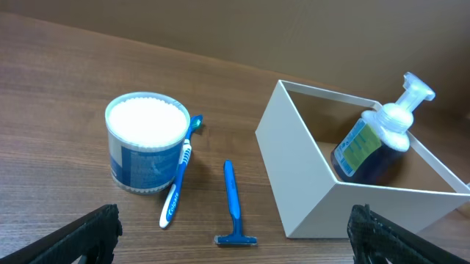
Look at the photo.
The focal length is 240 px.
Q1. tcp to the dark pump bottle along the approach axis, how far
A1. The dark pump bottle: 8.2 inches.

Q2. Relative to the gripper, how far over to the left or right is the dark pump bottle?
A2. About 7.3 inches right, I think.

